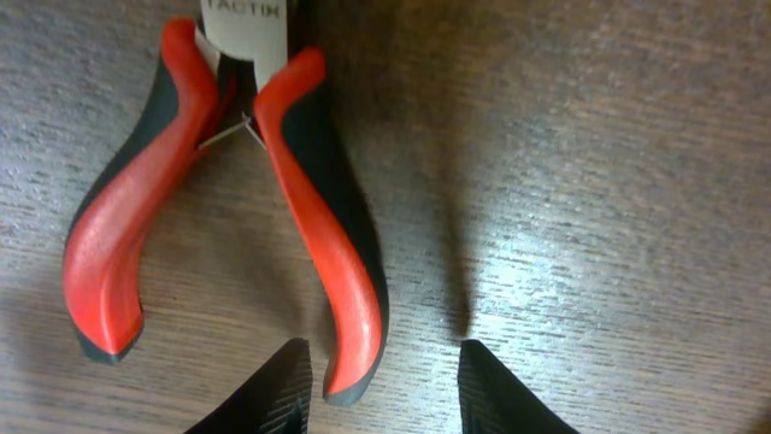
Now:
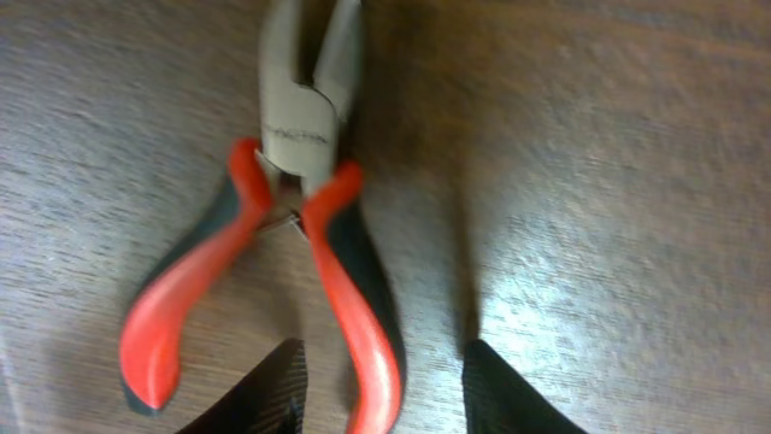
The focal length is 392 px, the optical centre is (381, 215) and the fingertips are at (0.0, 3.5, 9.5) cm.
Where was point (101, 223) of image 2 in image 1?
[29, 143]
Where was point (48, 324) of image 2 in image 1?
out of view
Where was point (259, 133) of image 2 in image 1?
[198, 8]
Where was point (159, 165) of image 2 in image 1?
[85, 65]
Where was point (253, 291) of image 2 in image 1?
[214, 221]
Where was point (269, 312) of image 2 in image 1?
[234, 246]
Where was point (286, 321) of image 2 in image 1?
[254, 256]
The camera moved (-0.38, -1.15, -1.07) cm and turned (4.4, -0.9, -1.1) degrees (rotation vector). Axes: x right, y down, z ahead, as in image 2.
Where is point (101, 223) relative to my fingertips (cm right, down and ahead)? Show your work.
Same point in image 1: (29, 143)
Lens distortion: small
Corrected for the turn = (29, 143) rotated by (-4.4, 0.9, 1.1) degrees = (45, 168)
Parallax in x = 45 - 101 = -56 px
Pixels from centre = 45 - 381 = -336 px
Depth = (focal length · move right - pixels from centre · move ahead) / parallax = (392 · (-0.38) - (-336) · (-1.07)) / (-56) = (-148.96 - 359.52) / (-56) = -508.48 / (-56) = 9.1 cm
Right of the camera = (x - centre x) · depth / focal length = (101 - 381) · 9.1 / 392 = -6.5 cm
Down from the camera = (y - centre y) · depth / focal length = (223 - 215) · 9.1 / 392 = 0.2 cm
From the fingertips = (right, down, depth) - fingertips = (-6.5, 0.2, 9.1) - (0.0, 3.5, 9.5) = (-6.5, -3.3, -0.4) cm
Would closing now pinch that exact spot? no
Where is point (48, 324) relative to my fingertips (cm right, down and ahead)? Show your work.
Same point in image 1: out of view, so can't triangulate
Depth ≈ 10.6 cm
Right of the camera = (x - centre x) · depth / focal length = (48 - 381) · 10.6 / 392 = -9.0 cm
Down from the camera = (y - centre y) · depth / focal length = (324 - 215) · 10.6 / 392 = 2.9 cm
From the fingertips = (right, down, depth) - fingertips = (-9.0, 2.9, 10.6) - (0.0, 3.5, 9.5) = (-9.0, -0.6, 1.1) cm
Would closing now pinch that exact spot? no
